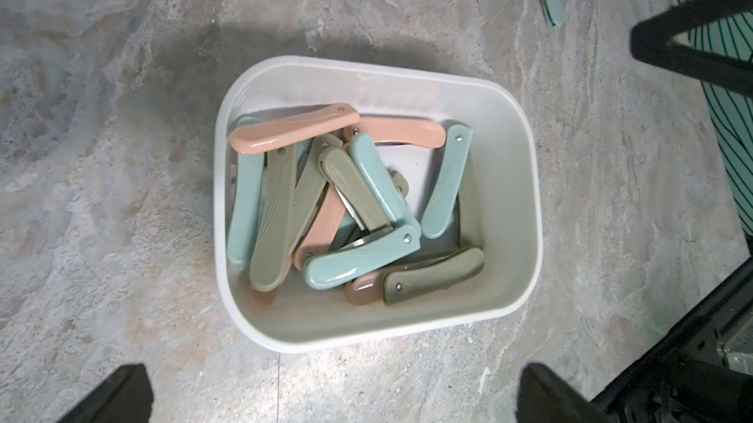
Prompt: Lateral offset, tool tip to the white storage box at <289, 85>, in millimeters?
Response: 27 mm to the left.

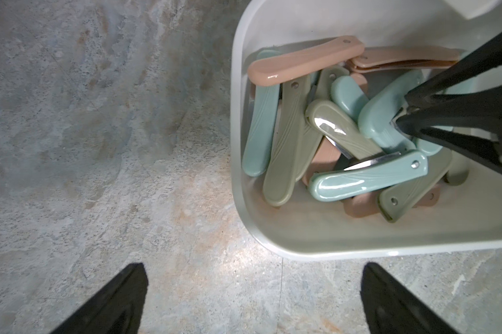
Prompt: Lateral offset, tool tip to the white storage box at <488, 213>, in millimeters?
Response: 196 mm to the right.

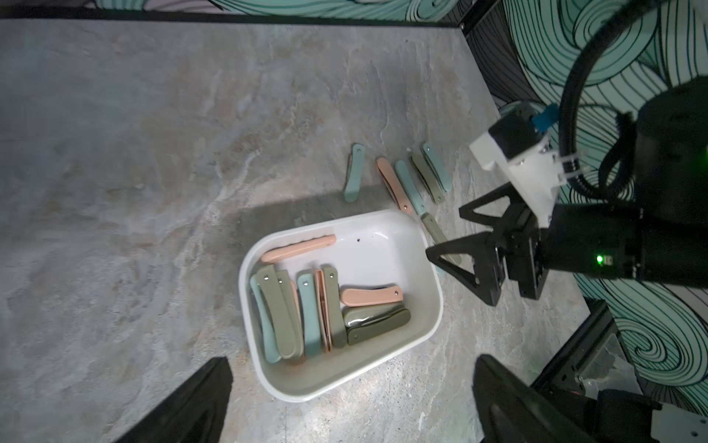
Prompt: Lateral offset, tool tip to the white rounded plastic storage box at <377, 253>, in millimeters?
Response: 44 mm to the right.

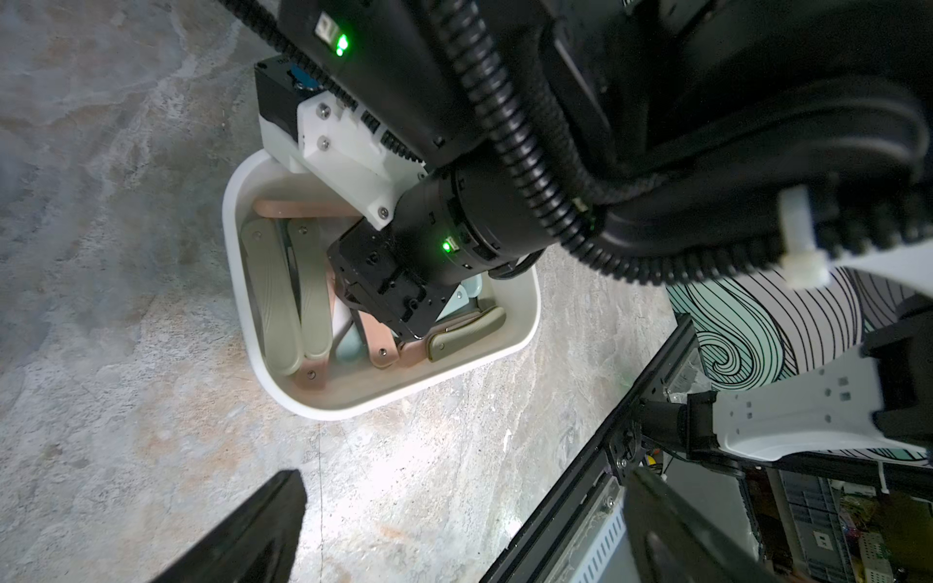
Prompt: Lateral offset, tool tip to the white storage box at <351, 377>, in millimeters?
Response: 85 mm to the left.

